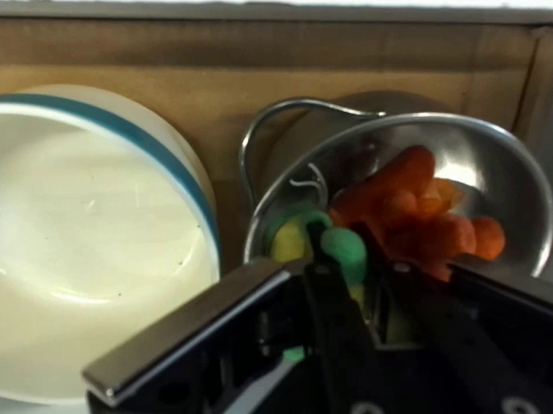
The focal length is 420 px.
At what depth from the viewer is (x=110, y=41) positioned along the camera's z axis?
0.575 ft

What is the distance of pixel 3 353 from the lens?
0.17 m

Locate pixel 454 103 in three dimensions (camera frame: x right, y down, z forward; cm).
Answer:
(8.1, -4.7, 19.2)

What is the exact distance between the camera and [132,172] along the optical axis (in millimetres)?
196

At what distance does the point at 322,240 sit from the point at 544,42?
0.13m

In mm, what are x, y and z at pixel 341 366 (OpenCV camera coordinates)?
(12, 30, 81)

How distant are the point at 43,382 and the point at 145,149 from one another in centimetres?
10.9

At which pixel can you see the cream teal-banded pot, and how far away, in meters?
(158, 224), 0.207 meters

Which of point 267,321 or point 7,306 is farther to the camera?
point 7,306

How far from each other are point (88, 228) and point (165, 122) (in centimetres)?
7.2

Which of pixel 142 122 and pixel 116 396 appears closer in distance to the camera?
pixel 116 396

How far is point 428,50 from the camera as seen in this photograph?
182 mm

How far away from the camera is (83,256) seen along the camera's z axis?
0.21 m

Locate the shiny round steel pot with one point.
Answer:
(521, 195)

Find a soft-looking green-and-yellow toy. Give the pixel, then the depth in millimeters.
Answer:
(344, 257), 138 millimeters

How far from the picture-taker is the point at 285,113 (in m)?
0.19

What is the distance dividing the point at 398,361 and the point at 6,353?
0.16 metres

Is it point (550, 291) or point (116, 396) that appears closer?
point (116, 396)

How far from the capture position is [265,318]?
0.12m

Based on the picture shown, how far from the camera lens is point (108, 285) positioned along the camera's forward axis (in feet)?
0.70
